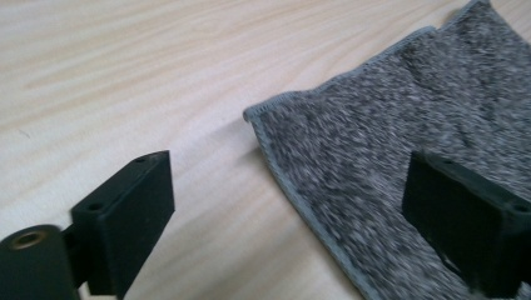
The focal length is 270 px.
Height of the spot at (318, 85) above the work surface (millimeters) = 0
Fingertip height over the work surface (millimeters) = 24
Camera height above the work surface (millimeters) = 126
